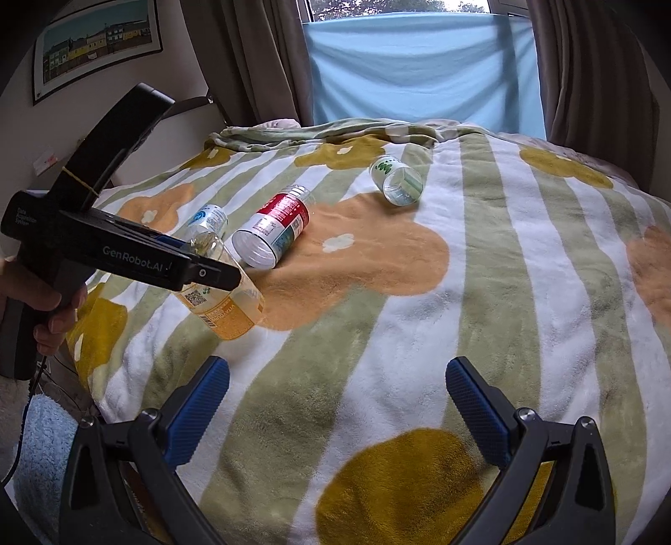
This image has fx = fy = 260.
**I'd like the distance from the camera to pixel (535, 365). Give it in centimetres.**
~14.2 centimetres

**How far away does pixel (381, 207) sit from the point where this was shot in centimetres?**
~37.2 centimetres

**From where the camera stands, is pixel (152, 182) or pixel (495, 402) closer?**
pixel (495, 402)

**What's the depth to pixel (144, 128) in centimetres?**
~8.4 centimetres

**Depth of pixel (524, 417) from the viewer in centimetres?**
~6.1 centimetres

